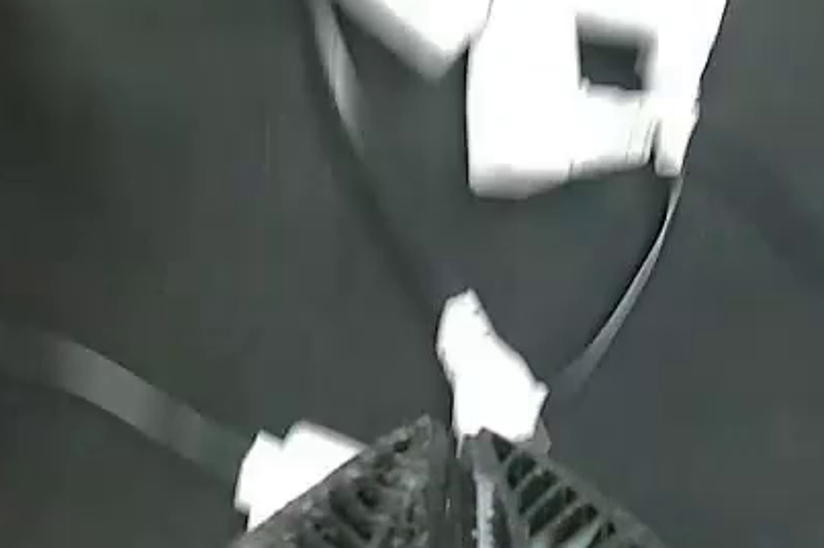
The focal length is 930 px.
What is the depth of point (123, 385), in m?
0.27
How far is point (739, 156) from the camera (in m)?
0.32
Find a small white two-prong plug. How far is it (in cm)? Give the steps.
Location: (489, 373)
Edges: (446, 377), (524, 360)
Span in pixels = √((524 - 446)² + (377 - 360)²) = 80 px
True span ≈ 2.6 cm
Distance from the camera = focal length × true span / span in pixels = 930 × 2.6 / 80 = 30.2 cm
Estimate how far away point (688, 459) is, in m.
0.32
